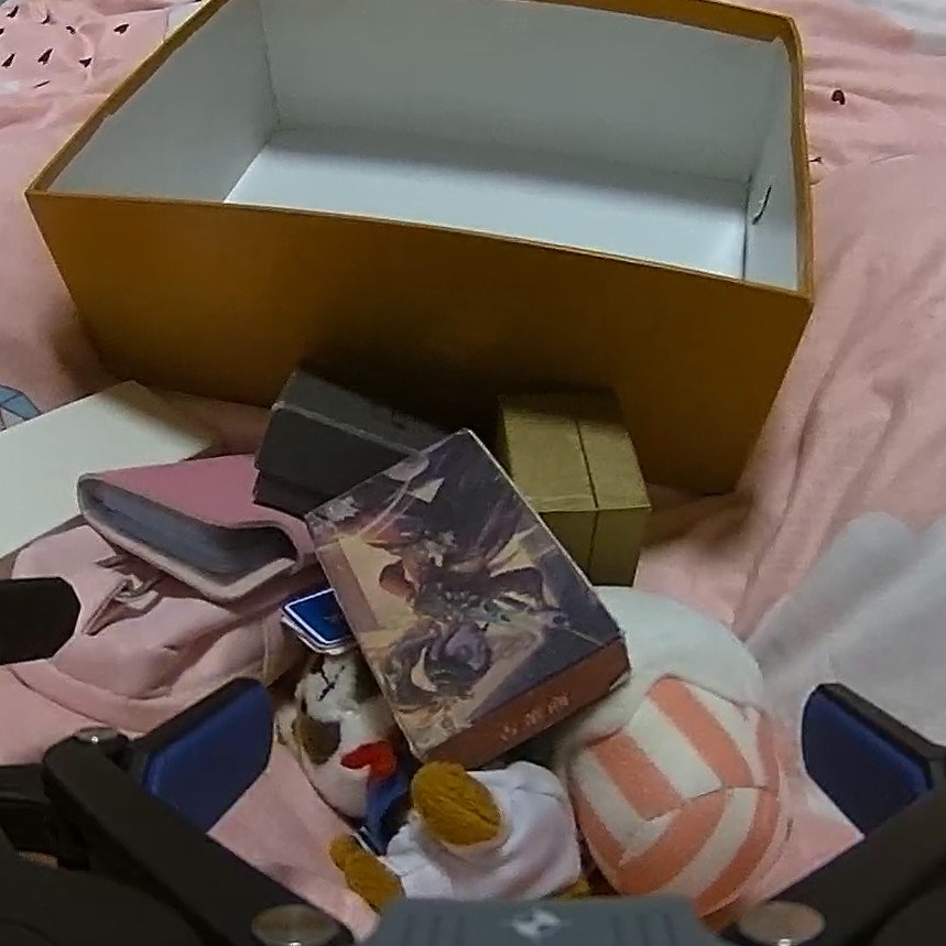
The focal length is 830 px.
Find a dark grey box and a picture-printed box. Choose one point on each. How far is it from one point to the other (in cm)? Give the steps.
Dark grey box: at (346, 434), depth ≈ 26.0 cm
Picture-printed box: at (467, 599), depth ≈ 21.5 cm
Difference across the image ≈ 6.3 cm
Depth difference = 26.0 - 21.5 = 4.5 cm
Straight-line distance = sqrt(difference across the image^2 + depth difference^2) = sqrt(6.3^2 + 4.5^2) = 7.7 cm
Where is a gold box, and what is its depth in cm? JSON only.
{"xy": [577, 467], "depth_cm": 26.5}
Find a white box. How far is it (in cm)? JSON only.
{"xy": [26, 467], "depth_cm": 27.3}
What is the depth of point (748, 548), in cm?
28.5
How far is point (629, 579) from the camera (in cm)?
27.6
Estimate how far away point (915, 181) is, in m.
0.366
